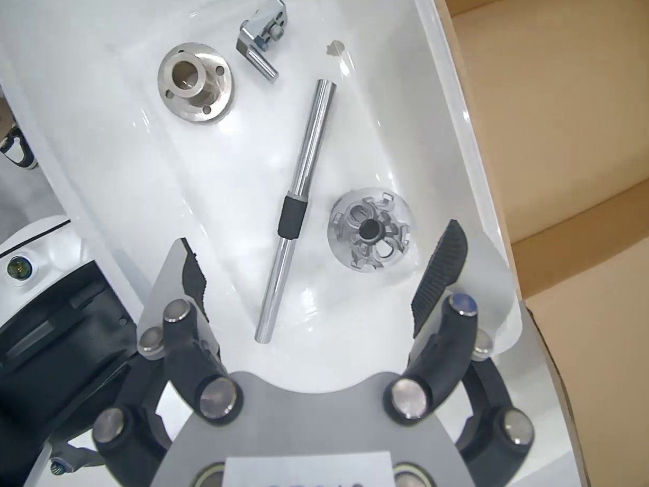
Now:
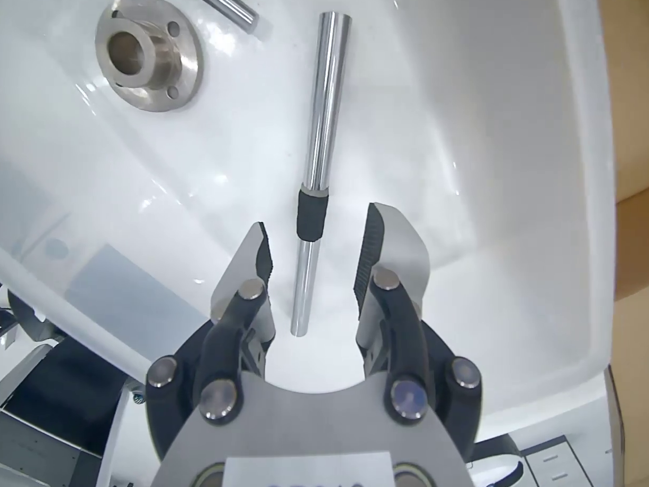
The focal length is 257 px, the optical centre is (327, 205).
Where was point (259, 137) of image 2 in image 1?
[261, 153]
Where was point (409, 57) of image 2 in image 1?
[372, 115]
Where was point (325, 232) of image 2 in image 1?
[301, 234]
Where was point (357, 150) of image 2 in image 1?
[332, 172]
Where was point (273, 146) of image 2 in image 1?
[271, 161]
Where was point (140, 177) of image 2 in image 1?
[157, 170]
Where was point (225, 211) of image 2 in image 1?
[220, 209]
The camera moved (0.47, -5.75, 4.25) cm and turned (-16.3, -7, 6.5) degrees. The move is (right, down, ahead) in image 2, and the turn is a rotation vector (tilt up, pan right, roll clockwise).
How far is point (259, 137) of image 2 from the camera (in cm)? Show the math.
Match in image 1: (261, 153)
Lens distortion: small
Corrected for the turn = (261, 153) rotated by (16.3, 7, -6.5) degrees = (279, 80)
Shift in y = 80 - 137 = -57 px
Pixels from centre = 80 - 205 = -125 px
Depth = (focal length * move down - pixels from centre * move ahead) / shift = (257 * (-5.75) - (-125) * 4.25) / (-57) = (-1477.75 - (-531.25)) / (-57) = -946.5 / (-57) = 16.6 cm
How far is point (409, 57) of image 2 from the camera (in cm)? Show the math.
Match in image 1: (372, 115)
Lens distortion: small
Corrected for the turn = (372, 115) rotated by (16.3, 7, -6.5) degrees = (398, 9)
Shift in y = 9 - 57 = -48 px
Pixels from centre = 9 - 205 = -196 px
Depth = (focal length * move down - pixels from centre * move ahead) / shift = (257 * (-5.75) - (-196) * 4.25) / (-48) = (-1477.75 - (-833)) / (-48) = -644.75 / (-48) = 13.4 cm
